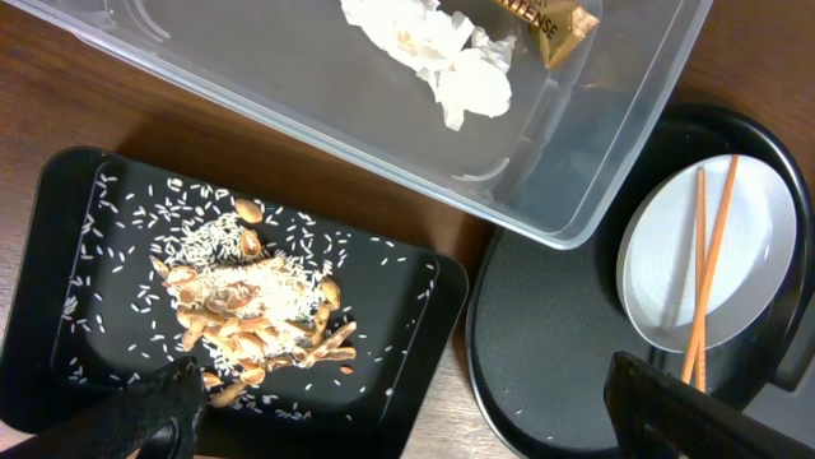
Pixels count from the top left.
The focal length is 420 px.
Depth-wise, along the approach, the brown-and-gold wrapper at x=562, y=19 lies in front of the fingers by 24.4 cm.
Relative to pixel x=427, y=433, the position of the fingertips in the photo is higher.
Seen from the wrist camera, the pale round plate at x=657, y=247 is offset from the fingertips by 22.8 cm right.
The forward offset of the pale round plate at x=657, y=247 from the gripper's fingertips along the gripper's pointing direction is 26.0 cm.
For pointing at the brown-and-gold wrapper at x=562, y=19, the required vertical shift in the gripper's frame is up.
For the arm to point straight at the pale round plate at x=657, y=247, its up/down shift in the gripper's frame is 10.8 cm down.
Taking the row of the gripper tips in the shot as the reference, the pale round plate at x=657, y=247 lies above it.
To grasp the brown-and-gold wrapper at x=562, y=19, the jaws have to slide right.
